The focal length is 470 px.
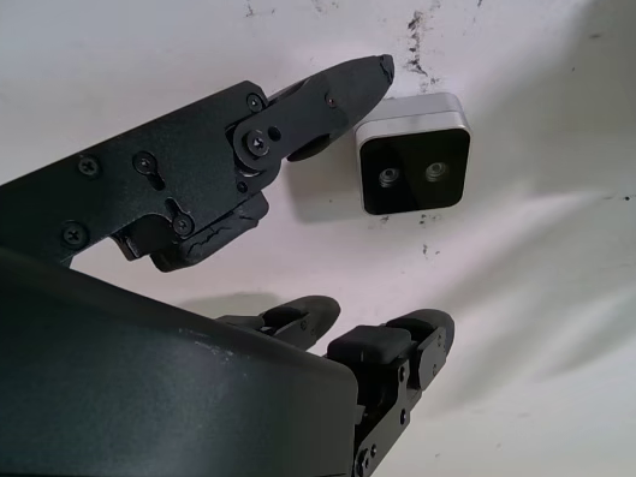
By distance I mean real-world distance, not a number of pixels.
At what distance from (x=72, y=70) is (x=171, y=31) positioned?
0.126 ft

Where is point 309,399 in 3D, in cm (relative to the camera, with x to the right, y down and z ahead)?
(-0.1, 2.8, 8.3)

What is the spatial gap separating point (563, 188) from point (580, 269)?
0.074 metres

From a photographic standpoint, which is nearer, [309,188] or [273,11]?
[273,11]

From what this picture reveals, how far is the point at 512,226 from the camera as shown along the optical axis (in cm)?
23.5

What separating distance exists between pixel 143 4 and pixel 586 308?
0.970 ft

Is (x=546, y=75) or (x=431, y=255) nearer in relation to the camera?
(x=546, y=75)

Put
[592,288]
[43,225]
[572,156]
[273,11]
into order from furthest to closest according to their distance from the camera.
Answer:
[592,288], [572,156], [273,11], [43,225]

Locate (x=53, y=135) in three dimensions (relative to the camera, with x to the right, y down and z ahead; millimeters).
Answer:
(-101, -40, 181)

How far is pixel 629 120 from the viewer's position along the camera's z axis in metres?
0.190

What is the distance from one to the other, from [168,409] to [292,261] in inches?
7.33

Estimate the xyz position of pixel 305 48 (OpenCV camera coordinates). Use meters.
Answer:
(-0.004, -0.064, 0.161)

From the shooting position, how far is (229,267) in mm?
247

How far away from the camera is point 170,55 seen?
16.1cm

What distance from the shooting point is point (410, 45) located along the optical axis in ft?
0.532

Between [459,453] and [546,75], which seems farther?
[459,453]

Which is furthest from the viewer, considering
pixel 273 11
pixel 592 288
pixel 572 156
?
pixel 592 288

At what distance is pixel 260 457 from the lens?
0.073 m

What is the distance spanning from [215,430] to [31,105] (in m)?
0.158

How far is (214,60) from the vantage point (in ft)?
0.534

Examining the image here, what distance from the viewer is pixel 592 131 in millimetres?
193

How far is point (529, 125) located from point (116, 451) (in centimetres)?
18.6

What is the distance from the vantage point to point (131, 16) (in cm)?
15.1
